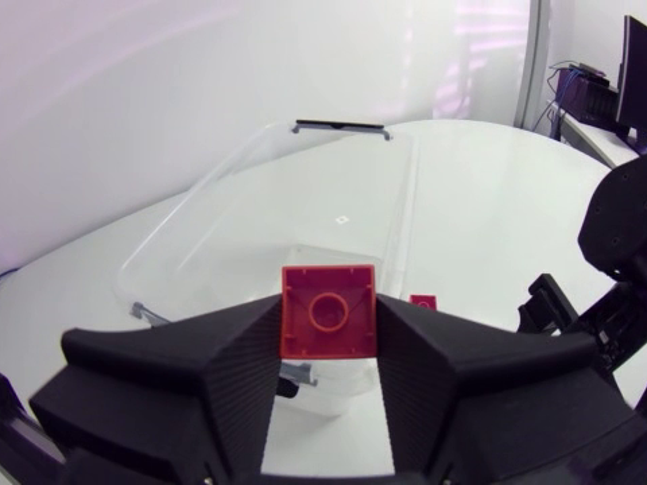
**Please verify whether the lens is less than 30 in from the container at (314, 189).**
Yes

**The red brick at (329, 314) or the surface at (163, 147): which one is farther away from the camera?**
The surface at (163, 147), I'd say.

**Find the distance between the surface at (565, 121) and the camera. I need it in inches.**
38.8 in or so.

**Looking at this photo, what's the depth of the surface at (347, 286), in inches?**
About 4.1 in.

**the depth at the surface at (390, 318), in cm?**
The surface at (390, 318) sits about 8.3 cm away.

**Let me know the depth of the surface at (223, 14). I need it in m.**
It's about 0.424 m away.

